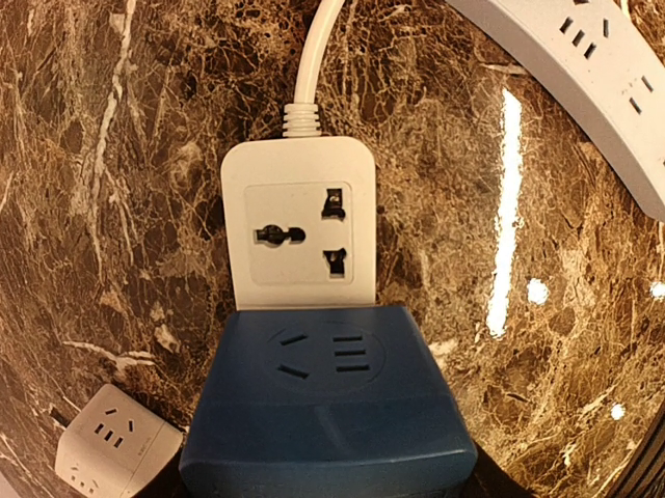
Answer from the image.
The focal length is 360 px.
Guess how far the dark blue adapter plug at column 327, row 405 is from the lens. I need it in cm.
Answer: 6.9 cm
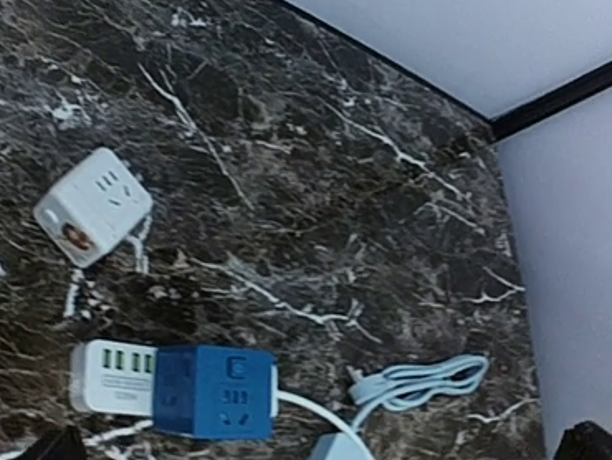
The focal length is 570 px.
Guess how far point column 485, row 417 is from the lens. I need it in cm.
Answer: 67.5 cm
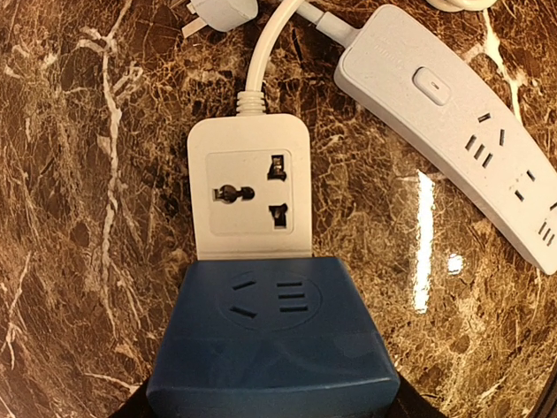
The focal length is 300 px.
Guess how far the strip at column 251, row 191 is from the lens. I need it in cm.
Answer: 10.8 cm
